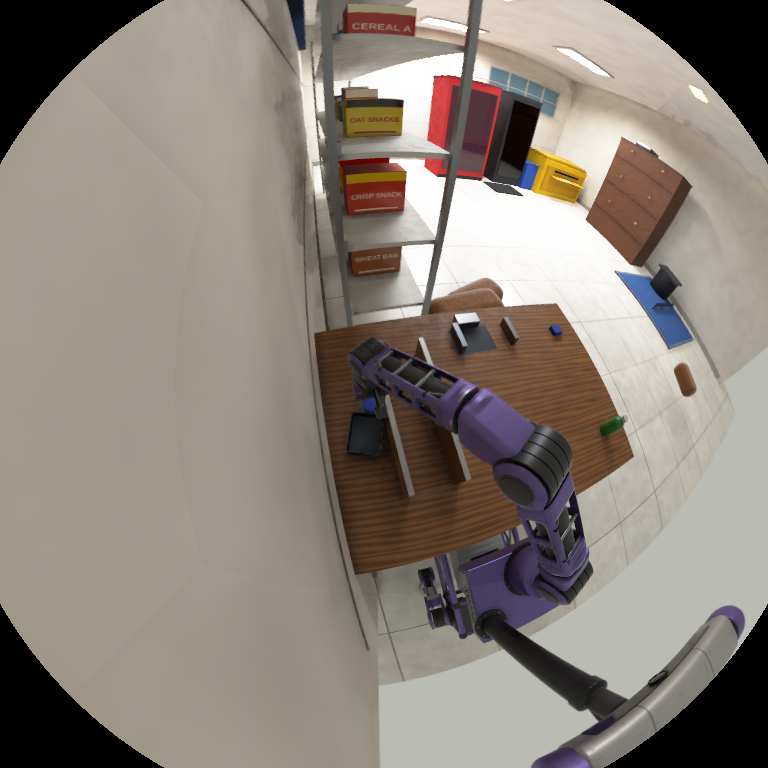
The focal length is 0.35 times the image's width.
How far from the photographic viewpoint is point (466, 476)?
2.116ft

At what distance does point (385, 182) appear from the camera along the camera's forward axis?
3.410 ft

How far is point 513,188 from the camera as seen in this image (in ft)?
12.354

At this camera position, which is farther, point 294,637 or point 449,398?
point 449,398

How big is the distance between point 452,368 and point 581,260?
3495 mm

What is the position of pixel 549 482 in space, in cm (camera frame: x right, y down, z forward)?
(19.1, 11.4, 25.3)

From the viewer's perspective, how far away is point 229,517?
14.9 cm

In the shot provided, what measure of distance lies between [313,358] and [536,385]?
82.6 cm

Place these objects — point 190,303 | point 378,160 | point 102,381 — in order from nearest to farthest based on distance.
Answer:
point 102,381 → point 190,303 → point 378,160

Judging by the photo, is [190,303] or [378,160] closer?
[190,303]

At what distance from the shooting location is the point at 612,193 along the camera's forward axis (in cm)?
267.6

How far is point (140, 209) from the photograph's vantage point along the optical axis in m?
0.080

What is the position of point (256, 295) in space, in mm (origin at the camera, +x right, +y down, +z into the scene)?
(-170, -118, 314)

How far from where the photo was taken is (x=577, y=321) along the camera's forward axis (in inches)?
83.63

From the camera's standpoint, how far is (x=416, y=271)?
2.296 m

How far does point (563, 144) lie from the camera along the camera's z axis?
3.580 m

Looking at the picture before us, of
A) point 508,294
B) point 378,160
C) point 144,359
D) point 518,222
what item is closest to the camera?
point 144,359

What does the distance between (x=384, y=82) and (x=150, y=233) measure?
5.992 metres

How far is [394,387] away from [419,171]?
206.42 inches

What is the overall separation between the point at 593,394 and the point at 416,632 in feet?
5.022

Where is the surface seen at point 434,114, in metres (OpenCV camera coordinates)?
(0.872, -4.654, 2.858)

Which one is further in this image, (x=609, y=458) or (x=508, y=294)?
(x=508, y=294)

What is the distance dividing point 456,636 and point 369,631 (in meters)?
1.007
